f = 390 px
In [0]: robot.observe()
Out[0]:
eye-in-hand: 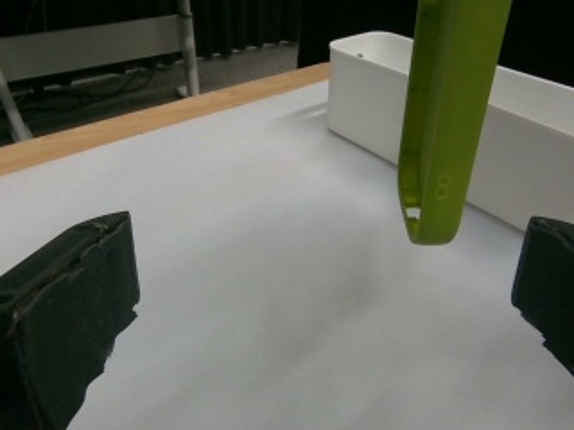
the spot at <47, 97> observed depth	6.1 ft
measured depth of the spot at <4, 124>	5.4 ft
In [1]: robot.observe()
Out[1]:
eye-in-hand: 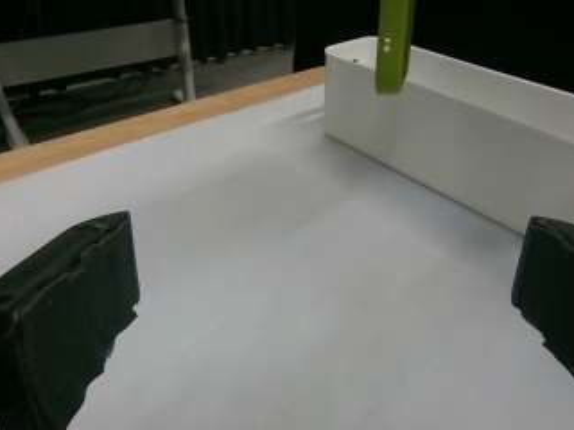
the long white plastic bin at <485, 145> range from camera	1.0 ft
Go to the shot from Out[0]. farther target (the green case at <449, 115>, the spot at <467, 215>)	the spot at <467, 215>
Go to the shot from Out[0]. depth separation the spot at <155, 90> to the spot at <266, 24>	1.6 ft
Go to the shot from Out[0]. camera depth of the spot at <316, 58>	5.0 ft
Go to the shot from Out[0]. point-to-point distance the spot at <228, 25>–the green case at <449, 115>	8.2 ft
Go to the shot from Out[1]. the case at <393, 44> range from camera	0.7 ft
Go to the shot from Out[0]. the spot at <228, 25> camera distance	7.6 ft
